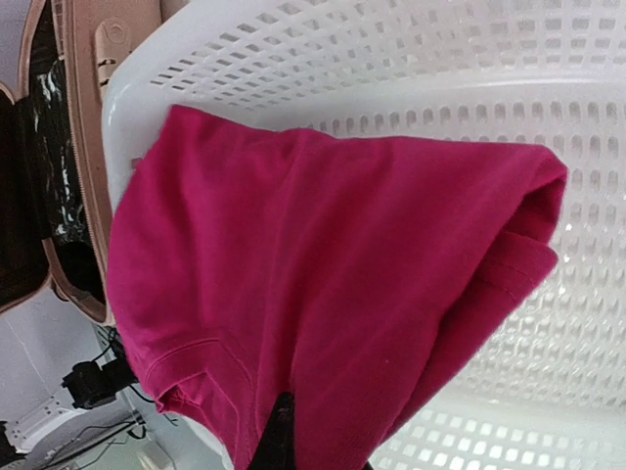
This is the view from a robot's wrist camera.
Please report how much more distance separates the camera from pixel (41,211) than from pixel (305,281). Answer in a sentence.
My estimate is 31.9 cm.
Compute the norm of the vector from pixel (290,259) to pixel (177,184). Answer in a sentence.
The distance is about 9.8 cm.
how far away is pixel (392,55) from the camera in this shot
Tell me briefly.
Approximately 12.8 cm.
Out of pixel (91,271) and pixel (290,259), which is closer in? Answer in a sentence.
Pretty sure it's pixel (290,259).
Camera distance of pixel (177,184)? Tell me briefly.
18.4 cm or so.
